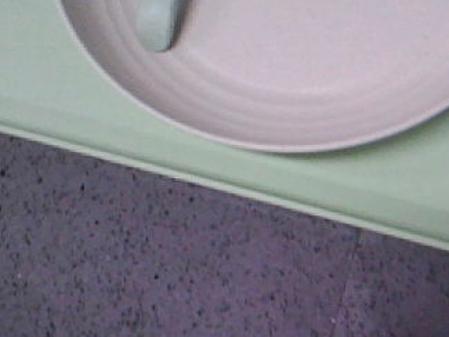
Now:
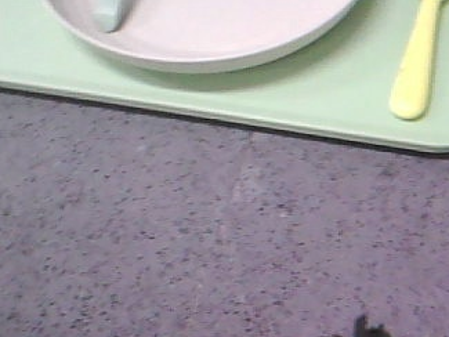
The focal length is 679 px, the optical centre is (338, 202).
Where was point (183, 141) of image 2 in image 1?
[268, 235]
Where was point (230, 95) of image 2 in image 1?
[331, 165]
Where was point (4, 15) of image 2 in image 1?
out of view
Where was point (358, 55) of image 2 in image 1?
out of view
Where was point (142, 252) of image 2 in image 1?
out of view
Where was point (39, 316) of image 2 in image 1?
out of view
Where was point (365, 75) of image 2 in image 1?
out of view
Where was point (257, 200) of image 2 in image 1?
out of view
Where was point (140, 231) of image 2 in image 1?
out of view
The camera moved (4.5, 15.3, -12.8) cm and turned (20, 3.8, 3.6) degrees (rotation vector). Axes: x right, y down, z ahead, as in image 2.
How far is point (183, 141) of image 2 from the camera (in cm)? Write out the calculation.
In image 1: (268, 235)
Lens distortion: small
With the camera's turn undone = (268, 235) rotated by (-20, -3.8, -3.6) degrees = (224, 495)
Shift in y = 495 − 141 = 354 px
Pixels from centre = 495 − 202 = 293 px
Depth = (focal length × move down − pixels from centre × move ahead) / shift = (679 × 15.3 − 293 × (-12.8)) / 354 = (10388.7 − (-3750.4)) / 354 = 14139.1 / 354 = 39.9 cm
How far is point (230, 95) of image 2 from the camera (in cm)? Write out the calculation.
In image 1: (331, 165)
Lens distortion: small
With the camera's turn undone = (331, 165) rotated by (-20, -3.8, -3.6) degrees = (289, 410)
Shift in y = 410 − 95 = 315 px
Pixels from centre = 410 − 202 = 208 px
Depth = (focal length × move down − pixels from centre × move ahead) / shift = (679 × 15.3 − 208 × (-12.8)) / 315 = (10388.7 − (-2662.4)) / 315 = 13051.1 / 315 = 41.4 cm
